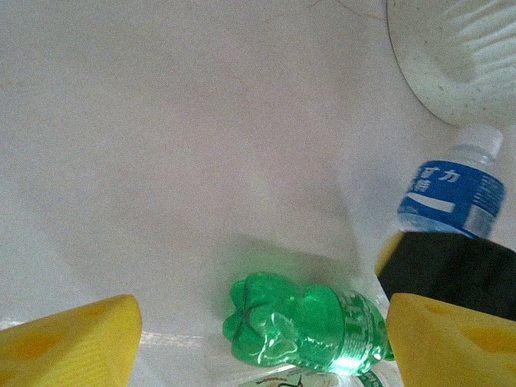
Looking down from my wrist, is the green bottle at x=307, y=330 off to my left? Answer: No.
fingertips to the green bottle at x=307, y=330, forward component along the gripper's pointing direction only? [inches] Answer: Around 3.0 in.
